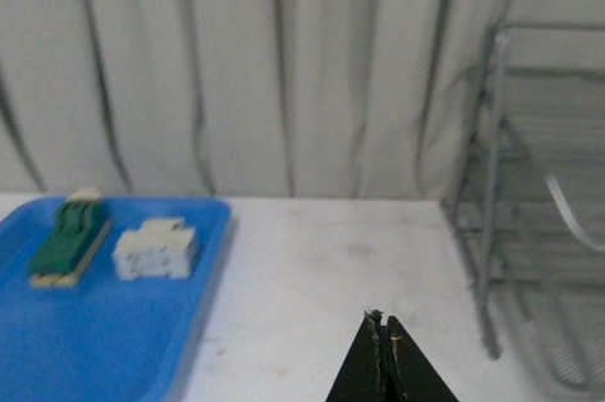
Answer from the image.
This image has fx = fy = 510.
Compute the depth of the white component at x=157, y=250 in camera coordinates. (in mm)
519 mm
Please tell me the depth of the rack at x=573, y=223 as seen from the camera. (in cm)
33.2 cm
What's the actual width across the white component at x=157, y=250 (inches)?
3.2 in
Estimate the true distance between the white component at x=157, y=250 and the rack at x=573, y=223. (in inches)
15.3 in
